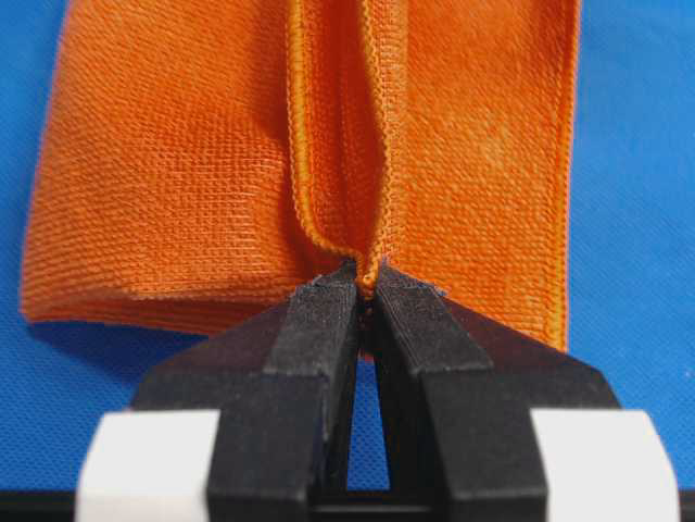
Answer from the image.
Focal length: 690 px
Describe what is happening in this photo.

A gripper with two dark fingers is pinching the stitched edge of an orange cloth. The cloth is folded and lies on a blue textured surface.

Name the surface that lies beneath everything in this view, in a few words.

A blue textured surface

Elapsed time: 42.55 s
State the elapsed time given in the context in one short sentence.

The elapsed time is 42.55 s.

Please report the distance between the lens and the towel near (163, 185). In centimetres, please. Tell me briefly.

Somewhere near 17.5 cm.

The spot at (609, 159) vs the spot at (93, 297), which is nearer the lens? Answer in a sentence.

It's the spot at (93, 297).

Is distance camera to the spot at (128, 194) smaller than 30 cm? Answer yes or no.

Yes

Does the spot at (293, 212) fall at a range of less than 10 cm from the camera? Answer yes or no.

No

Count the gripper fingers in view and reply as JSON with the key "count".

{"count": 2}

